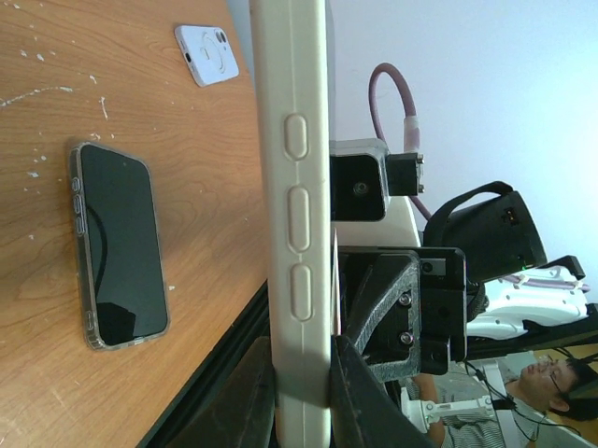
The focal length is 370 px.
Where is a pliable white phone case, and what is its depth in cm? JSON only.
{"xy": [287, 28], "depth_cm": 5.7}
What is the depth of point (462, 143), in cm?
67.5
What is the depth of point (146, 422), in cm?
26.8
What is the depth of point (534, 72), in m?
0.617
